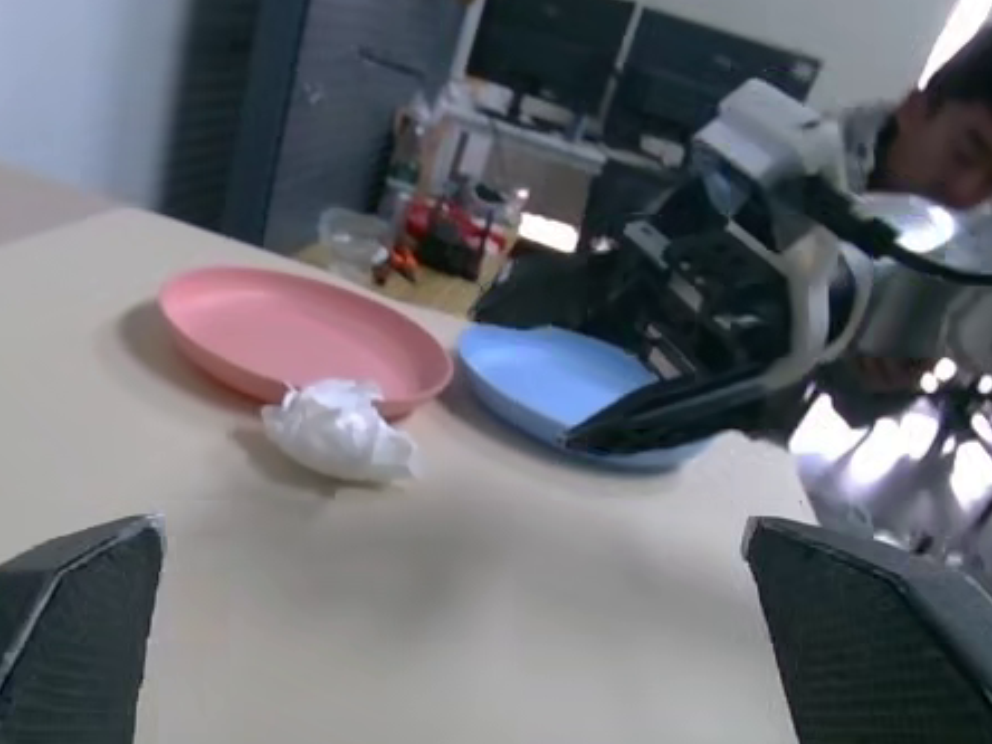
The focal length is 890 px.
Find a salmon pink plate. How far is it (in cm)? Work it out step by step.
Position in the image: (266, 331)
Edge pixels: (167, 319), (451, 366)
Size in pixels = √((451 − 167)² + (366 − 319)²) = 288 px
True size ≈ 18.3 cm
Distance from the camera = focal length × true size / size in pixels = 890 × 18.3 / 288 = 56.6 cm
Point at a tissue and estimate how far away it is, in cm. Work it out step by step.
Position in the image: (325, 425)
Edge pixels: (266, 431), (396, 431)
Size in pixels = 396 − 266 = 130 px
True size ≈ 6.6 cm
Distance from the camera = focal length × true size / size in pixels = 890 × 6.6 / 130 = 45.2 cm
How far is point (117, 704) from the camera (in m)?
0.09
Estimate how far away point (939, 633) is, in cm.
6.8
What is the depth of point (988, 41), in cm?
97.8
